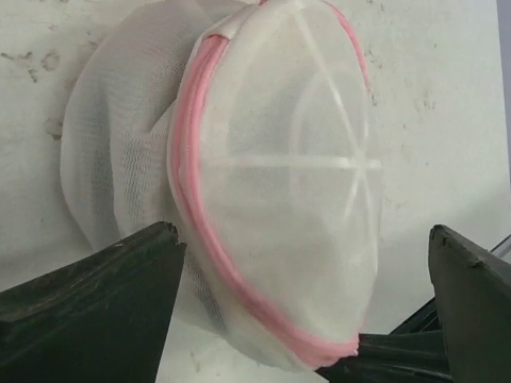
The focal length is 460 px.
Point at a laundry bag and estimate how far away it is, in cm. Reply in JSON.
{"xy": [221, 137], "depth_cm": 15.8}
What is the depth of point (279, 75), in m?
0.174
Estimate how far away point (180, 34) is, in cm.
18.5
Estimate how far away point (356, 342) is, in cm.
22.4
